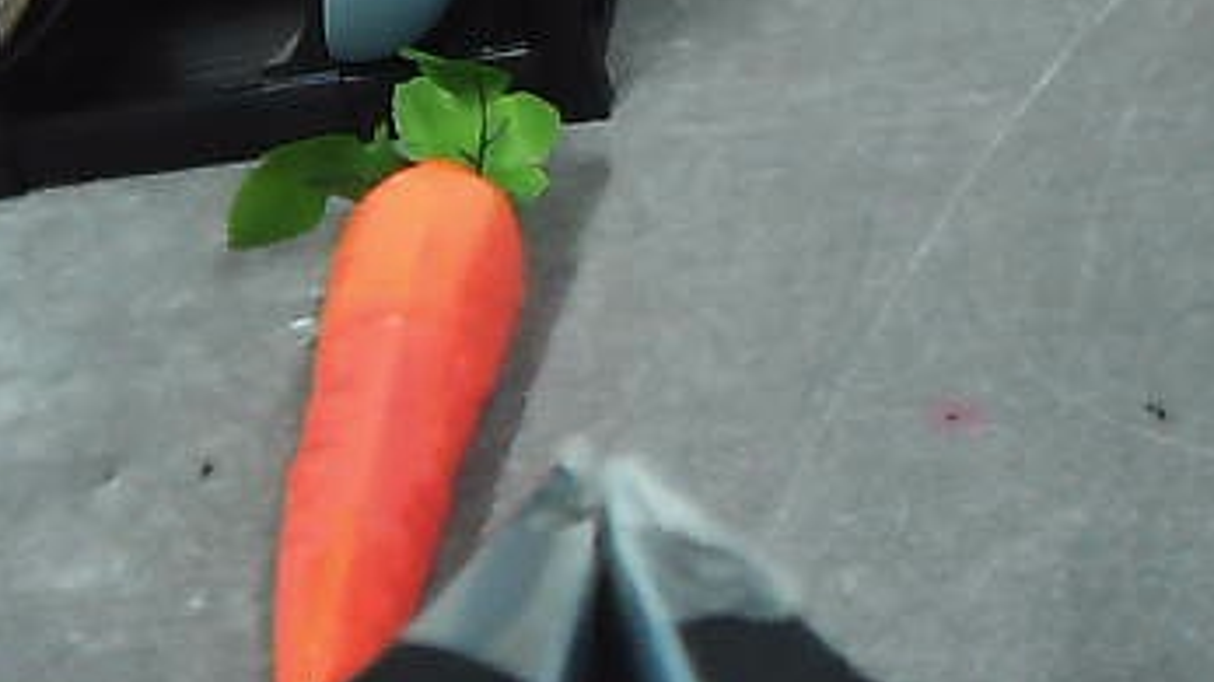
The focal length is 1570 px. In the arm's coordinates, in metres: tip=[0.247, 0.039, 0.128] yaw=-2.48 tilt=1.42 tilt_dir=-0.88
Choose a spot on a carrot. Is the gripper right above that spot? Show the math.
Carrot: at (425, 274)
Going straight down, the gripper lands: below the image
Offset right in the image ~ -0.051 m
Offset up in the image ~ 0.165 m
Image right, in the arm's axes = (cos(yaw), sin(yaw)) = (cos(-2.48), sin(-2.48)) = (-0.789, -0.614)
Image up, in the arm's axes = (-sin(yaw), cos(yaw)) = (0.614, -0.789)
Move = offset right * image right + offset up * image up = -0.051 * (-0.789, -0.614) + 0.165 * (0.614, -0.789) = (0.142, -0.099) m
New position = tip + move = (0.247, 0.039) + (0.142, -0.099) = (0.389, -0.060) m
Length of the move = sqrt(0.142**2 + (-0.099)**2) = 0.173 m
Lined up (within 0.02 m)? 0.173 >= 0.02, so no
